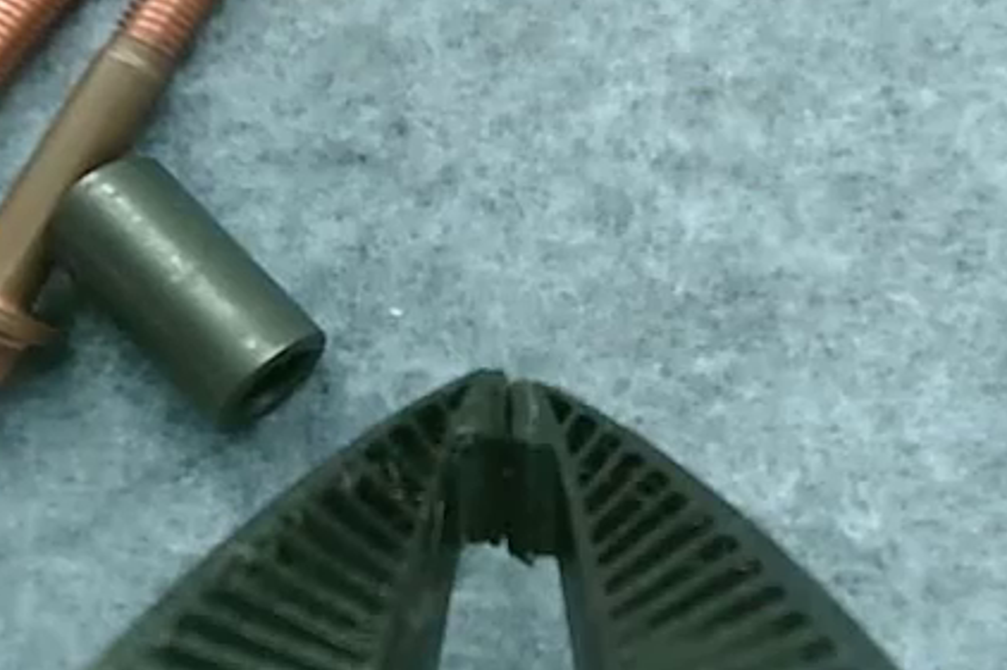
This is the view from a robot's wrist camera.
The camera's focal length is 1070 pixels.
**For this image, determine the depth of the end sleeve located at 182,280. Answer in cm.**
I'd estimate 13.3 centimetres.

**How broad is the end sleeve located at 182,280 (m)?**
About 0.017 metres, judging by the image.

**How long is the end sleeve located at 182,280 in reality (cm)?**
About 3.8 centimetres, I think.

